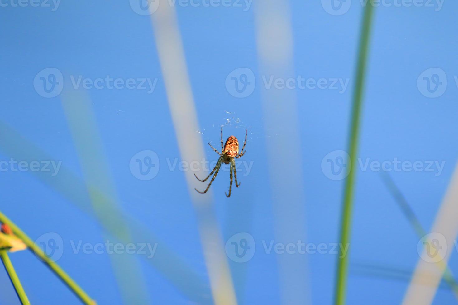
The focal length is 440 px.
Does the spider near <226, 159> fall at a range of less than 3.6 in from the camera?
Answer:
no
